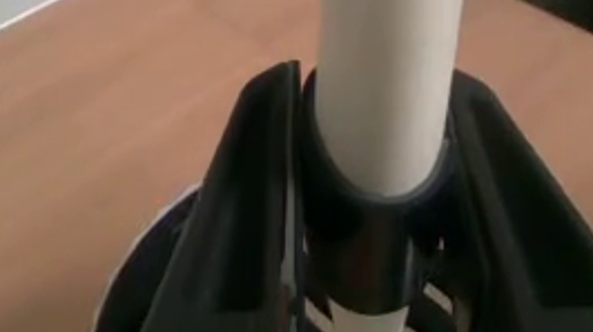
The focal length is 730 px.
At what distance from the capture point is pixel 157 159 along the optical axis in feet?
1.634

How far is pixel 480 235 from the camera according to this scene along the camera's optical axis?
0.086 m

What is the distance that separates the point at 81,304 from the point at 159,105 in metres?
0.169

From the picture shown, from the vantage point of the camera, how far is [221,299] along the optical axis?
7.8cm

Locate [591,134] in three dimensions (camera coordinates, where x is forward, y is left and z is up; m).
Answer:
(0.496, -0.203, 0.022)

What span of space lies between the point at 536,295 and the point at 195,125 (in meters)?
0.456

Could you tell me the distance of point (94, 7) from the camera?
0.617m

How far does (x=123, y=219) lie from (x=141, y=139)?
0.236 ft

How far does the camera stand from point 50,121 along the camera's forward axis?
0.523 meters

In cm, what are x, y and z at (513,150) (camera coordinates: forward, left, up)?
(9.5, -2.9, 0.2)

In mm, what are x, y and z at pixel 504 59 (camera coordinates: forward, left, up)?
(544, -157, 81)

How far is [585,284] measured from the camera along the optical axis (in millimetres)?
78

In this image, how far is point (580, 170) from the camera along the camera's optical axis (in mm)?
477

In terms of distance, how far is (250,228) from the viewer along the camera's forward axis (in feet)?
0.288

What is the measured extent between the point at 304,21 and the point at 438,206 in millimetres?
519

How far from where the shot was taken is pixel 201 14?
61.4 centimetres
